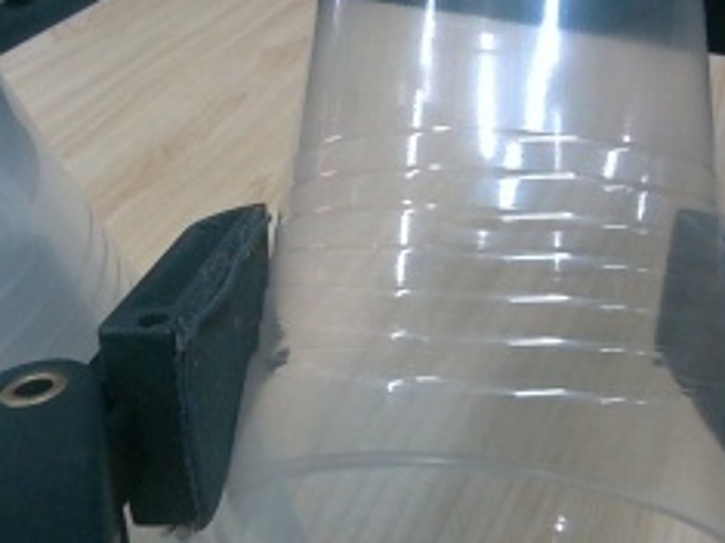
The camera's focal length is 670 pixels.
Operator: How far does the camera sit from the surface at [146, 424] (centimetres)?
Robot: 7.5 centimetres
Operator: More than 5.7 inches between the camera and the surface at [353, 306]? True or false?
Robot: false
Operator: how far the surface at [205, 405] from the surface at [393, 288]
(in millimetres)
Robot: 25 millimetres
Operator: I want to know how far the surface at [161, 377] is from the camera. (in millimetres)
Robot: 73 millimetres
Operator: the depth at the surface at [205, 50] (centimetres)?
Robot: 42.0 centimetres
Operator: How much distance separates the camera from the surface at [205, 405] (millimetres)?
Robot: 78 millimetres
